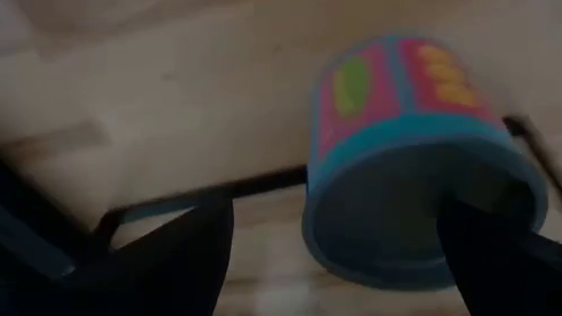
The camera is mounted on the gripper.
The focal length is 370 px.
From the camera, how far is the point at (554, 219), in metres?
The depth is 0.173 metres.
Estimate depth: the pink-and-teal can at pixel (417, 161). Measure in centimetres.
9.3 centimetres, roughly.
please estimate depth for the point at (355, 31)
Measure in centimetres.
Approximately 11.7 centimetres.
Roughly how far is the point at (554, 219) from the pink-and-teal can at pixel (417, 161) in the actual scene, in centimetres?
About 13.3 centimetres apart.
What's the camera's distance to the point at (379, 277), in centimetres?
About 11.6 centimetres.
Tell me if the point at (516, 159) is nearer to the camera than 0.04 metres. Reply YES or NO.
NO
